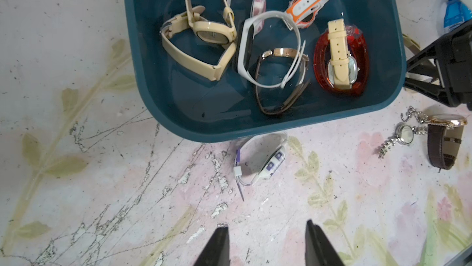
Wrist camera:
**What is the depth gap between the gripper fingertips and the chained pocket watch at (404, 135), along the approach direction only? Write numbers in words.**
nineteen centimetres

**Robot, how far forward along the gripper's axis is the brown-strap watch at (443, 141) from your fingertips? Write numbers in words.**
eighteen centimetres

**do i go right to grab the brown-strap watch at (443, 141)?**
yes

